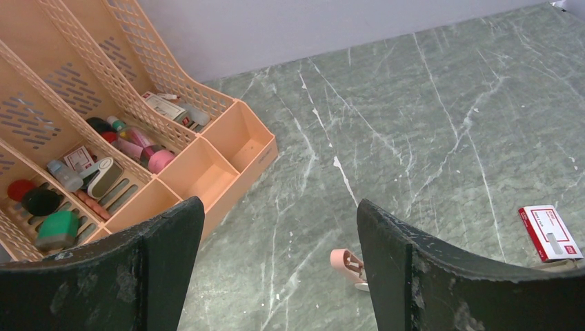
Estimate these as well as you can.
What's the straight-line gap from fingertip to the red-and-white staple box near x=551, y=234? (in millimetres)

Roughly 390 mm.

